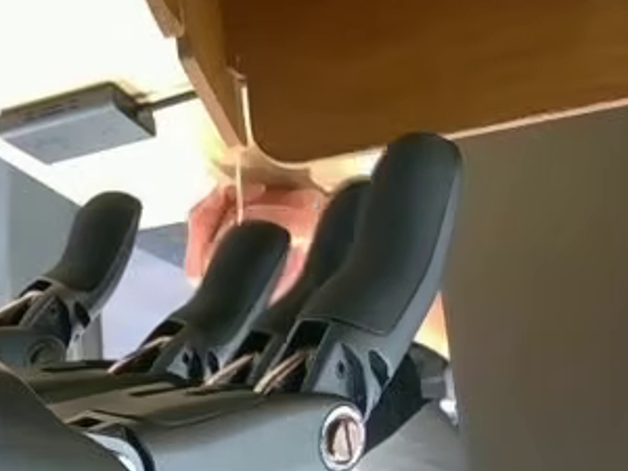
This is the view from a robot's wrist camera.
### Quick one: depth of the spot at <417, 91>, in millimeters? A rough figure will do.
189

### Say the depth of the spot at <543, 199>. Use millimeters. A rough figure will do.
309

### Under 600 millimetres from the camera, the spot at <610, 155>?
yep

### What distance is the spot at <373, 5> from the camera at, in millimeters? A rough figure will do.
195

